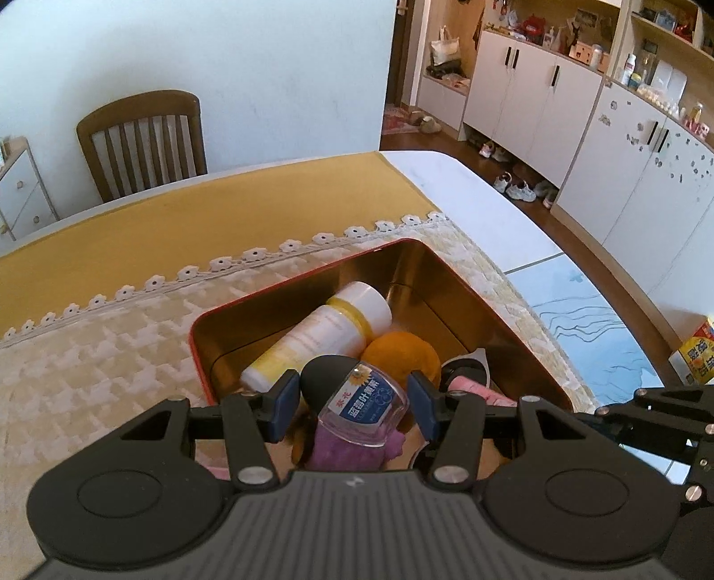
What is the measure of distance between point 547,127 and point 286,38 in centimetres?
161.4

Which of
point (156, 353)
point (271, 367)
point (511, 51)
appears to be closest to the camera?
point (271, 367)

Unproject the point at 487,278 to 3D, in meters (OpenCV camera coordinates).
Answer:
(0.135, -0.019, 0.321)

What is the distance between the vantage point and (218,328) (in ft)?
0.669

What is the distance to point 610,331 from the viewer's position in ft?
0.956

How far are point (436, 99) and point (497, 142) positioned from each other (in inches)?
30.36

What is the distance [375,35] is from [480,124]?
4.988 feet

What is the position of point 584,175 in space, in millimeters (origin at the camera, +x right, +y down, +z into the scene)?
(1319, -699, 1484)

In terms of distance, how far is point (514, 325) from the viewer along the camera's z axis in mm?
285

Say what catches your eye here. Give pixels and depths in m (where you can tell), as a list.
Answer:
- lace-edged cream runner (89, 348)
- slatted wooden chair (143, 143): 0.812 m
- mustard cloth (179, 223): 0.340 m
- round white table (473, 179): 0.462 m
- cloth bag (444, 47): 2.179 m

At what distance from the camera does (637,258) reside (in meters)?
1.308

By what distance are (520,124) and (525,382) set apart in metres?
2.187

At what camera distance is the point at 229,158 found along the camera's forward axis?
3.375ft

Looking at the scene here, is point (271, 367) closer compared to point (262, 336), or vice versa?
point (271, 367)

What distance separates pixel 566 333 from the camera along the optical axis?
286mm

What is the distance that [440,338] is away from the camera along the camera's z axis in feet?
0.870

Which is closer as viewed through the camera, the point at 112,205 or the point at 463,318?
the point at 463,318

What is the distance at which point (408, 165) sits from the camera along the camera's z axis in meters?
0.461
